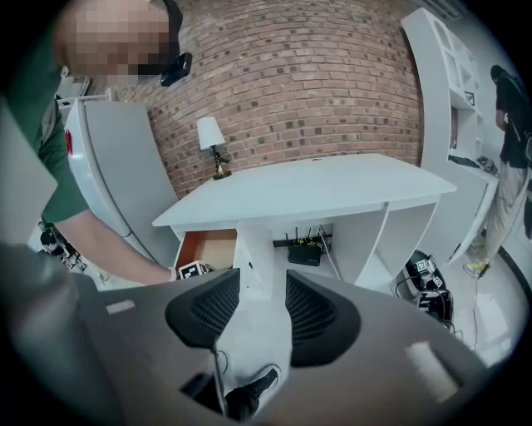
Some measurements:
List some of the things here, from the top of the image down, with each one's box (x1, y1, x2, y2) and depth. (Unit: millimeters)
white table lamp: [197, 116, 231, 180], 629 mm
white shelf cabinet: [154, 154, 456, 299], 253 mm
black power strip: [273, 234, 332, 248], 1027 mm

